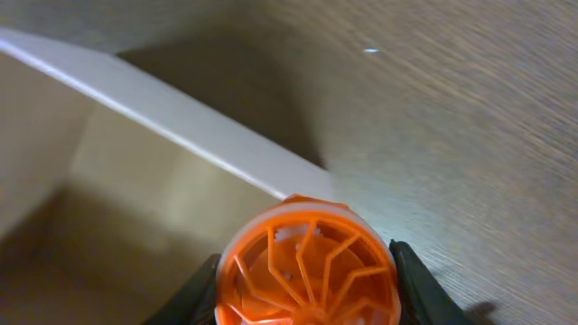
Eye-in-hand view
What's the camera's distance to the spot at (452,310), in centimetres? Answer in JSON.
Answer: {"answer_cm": 6.1}
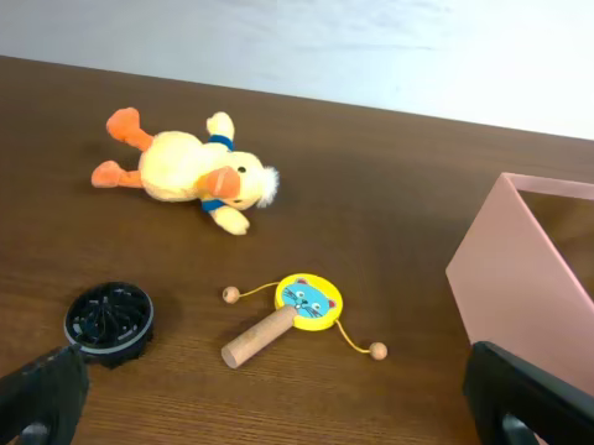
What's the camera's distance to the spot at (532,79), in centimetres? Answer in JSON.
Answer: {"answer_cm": 57.7}
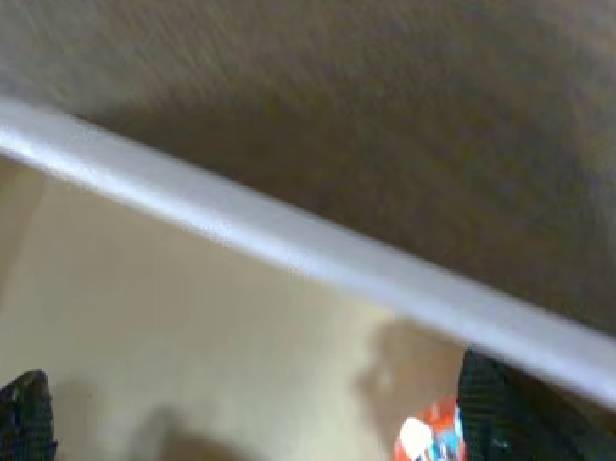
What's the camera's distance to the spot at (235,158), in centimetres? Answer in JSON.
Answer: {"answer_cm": 16.1}
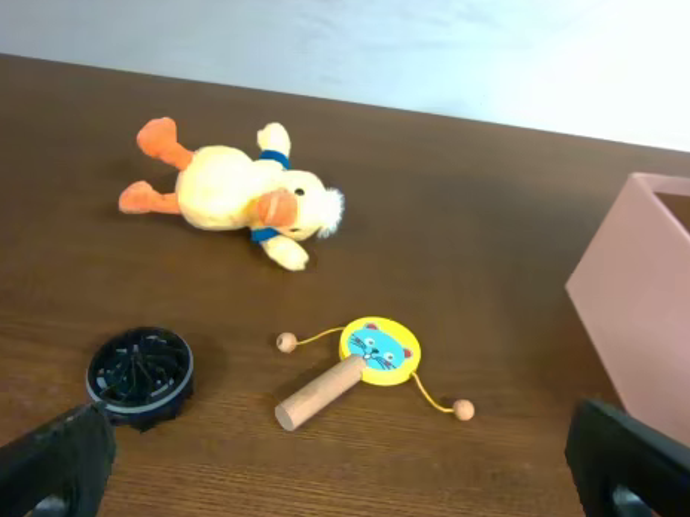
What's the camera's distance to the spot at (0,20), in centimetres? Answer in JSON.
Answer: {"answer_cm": 56.3}
